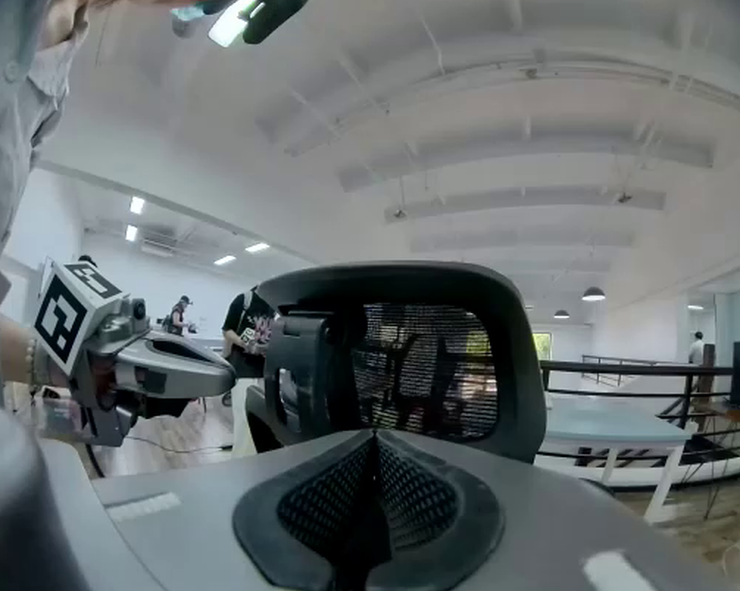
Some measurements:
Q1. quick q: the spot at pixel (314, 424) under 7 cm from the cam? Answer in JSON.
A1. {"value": false}

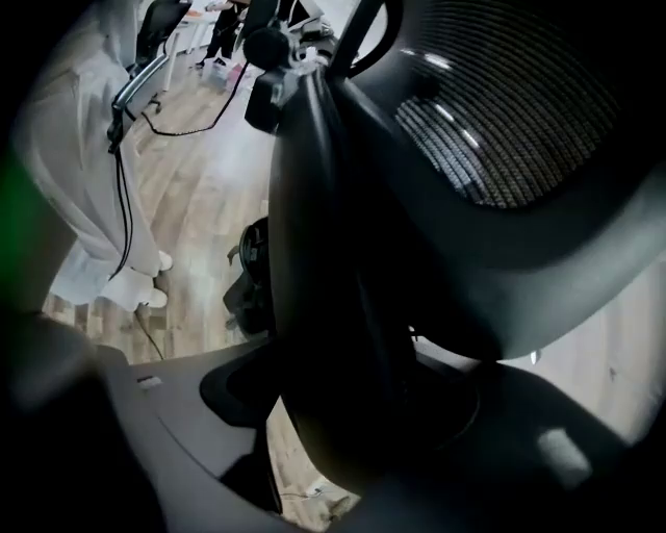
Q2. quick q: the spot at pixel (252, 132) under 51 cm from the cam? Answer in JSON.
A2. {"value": false}

